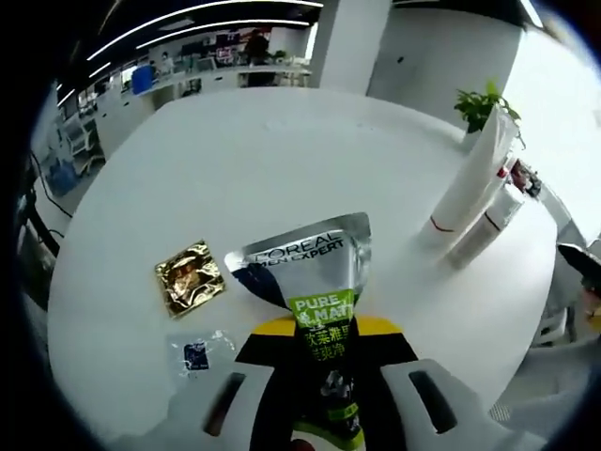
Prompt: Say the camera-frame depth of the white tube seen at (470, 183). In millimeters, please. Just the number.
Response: 152

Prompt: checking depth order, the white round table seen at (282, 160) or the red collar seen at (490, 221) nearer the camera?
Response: red collar

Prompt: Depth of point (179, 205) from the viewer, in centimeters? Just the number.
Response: 20.2

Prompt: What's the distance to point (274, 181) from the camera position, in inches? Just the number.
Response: 10.0

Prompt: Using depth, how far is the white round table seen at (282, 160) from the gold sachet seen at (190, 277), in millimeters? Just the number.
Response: 218

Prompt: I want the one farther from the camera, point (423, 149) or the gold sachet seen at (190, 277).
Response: point (423, 149)

